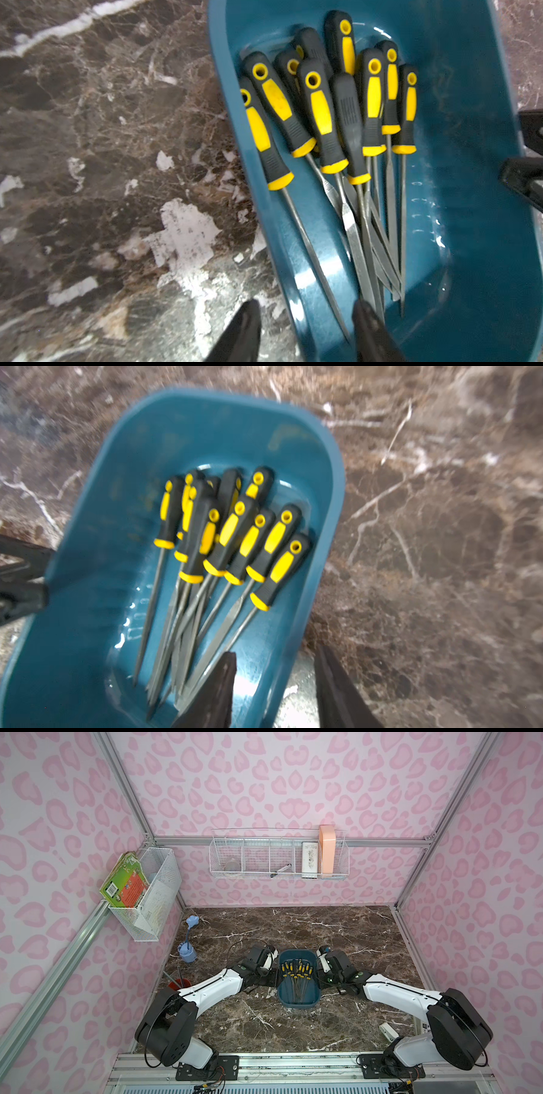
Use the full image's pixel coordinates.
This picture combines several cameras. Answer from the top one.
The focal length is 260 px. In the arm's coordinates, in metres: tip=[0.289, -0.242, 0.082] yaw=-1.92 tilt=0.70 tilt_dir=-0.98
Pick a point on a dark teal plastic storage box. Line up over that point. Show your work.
Dark teal plastic storage box: pixel (463, 139)
Spot straight below the gripper: (306, 314)
Offset right in the image: about 0.133 m
Offset up in the image: about 0.075 m
Image right, in the arm's axes = (cos(yaw), sin(yaw)) = (cos(-1.92), sin(-1.92)) = (-0.342, -0.940)
Image up, in the arm's axes = (-sin(yaw), cos(yaw)) = (0.940, -0.342)
Move = offset right * image right + offset up * image up = 0.133 * (-0.342, -0.940) + 0.075 * (0.940, -0.342) = (0.025, -0.151) m
Target = tip + move = (0.289, -0.242) + (0.025, -0.151) = (0.314, -0.393) m
Distance to move = sqrt(0.025^2 + (-0.151)^2) = 0.153 m
Lined up to begin with (within 0.02 m)? 0.153 >= 0.02, so no
